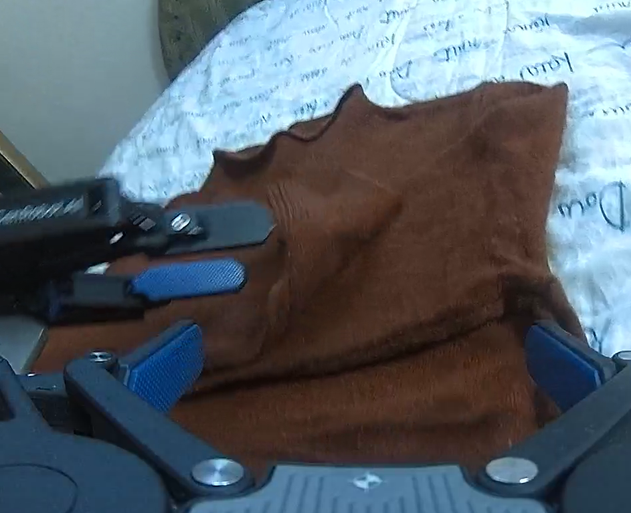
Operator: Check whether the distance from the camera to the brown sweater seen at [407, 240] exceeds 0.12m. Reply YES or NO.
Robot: YES
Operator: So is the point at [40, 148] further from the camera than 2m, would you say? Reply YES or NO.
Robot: NO
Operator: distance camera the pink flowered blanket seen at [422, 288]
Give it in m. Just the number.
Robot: Not visible
